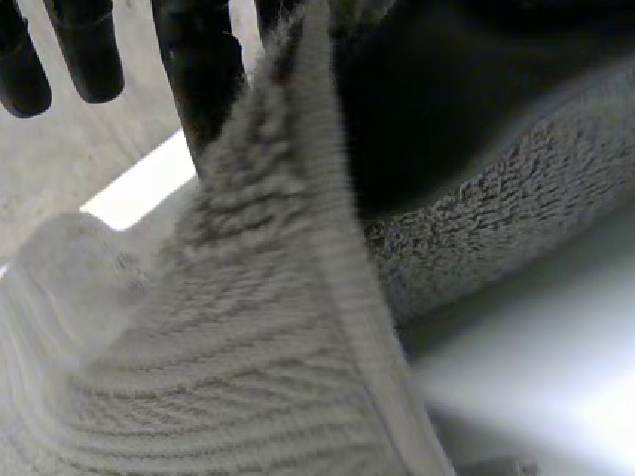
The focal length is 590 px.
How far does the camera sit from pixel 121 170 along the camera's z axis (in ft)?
2.241

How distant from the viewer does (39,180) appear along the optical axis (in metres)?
0.629

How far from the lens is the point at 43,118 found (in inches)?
24.67

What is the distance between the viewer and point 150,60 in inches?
27.44

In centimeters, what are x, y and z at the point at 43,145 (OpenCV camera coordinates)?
(-30.4, -10.4, 62.9)

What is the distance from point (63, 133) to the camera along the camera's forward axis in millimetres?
641

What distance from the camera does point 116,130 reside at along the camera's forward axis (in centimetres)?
67.9

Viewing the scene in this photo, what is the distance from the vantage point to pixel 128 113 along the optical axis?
687 mm

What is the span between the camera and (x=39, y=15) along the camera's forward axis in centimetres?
61.4

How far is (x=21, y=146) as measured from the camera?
61.5 centimetres
